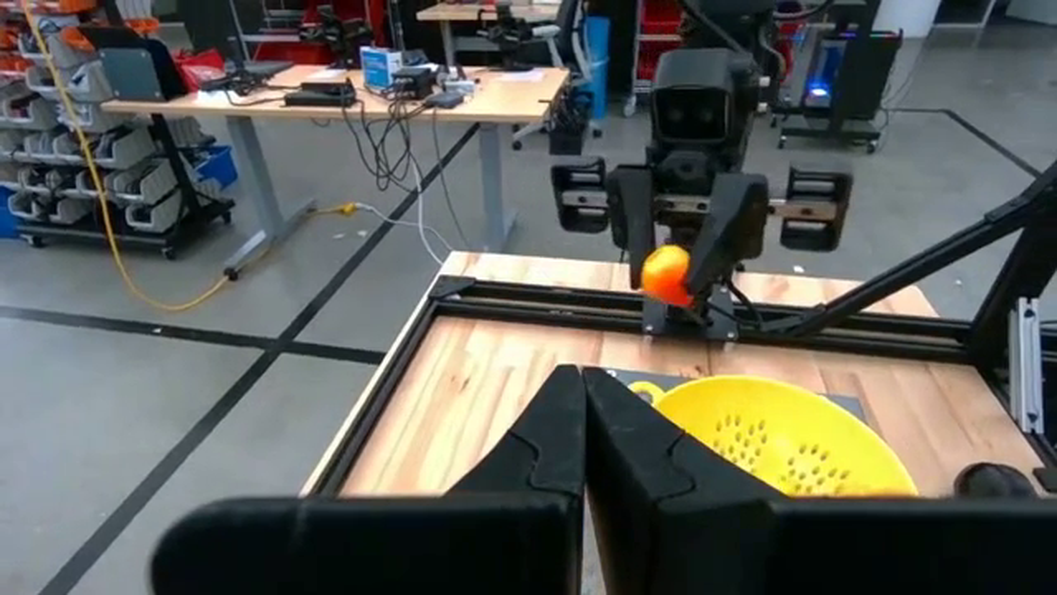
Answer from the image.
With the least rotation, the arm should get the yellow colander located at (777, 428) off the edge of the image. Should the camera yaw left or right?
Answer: left
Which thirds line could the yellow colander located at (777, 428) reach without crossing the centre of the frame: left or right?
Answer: right
